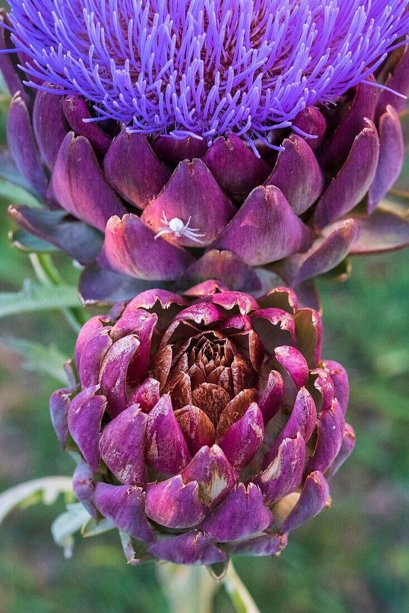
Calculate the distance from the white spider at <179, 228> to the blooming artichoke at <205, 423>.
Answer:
6.3 cm
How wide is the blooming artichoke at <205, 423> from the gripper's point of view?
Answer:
8.5 cm
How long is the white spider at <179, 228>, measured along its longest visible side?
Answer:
1.5 cm
